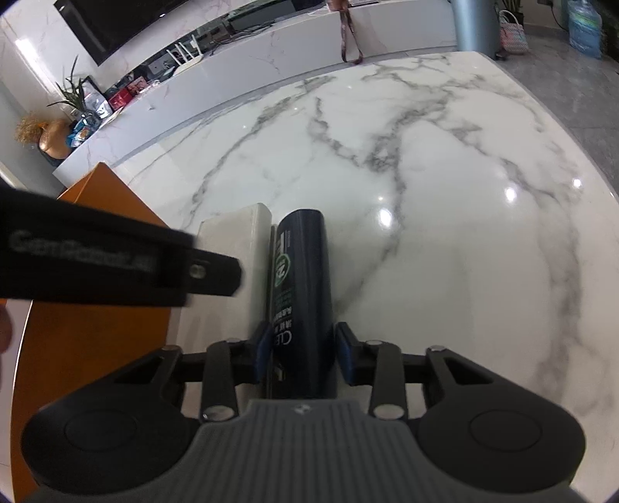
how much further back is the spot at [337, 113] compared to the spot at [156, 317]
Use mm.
Estimated 90 mm.
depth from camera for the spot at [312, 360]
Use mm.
Around 120 mm.
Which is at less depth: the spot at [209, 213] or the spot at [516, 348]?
That's the spot at [516, 348].
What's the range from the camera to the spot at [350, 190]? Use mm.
It's 229 mm away.
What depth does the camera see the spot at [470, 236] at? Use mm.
The spot at [470, 236] sits about 173 mm away.
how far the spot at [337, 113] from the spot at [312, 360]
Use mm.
Estimated: 277 mm.
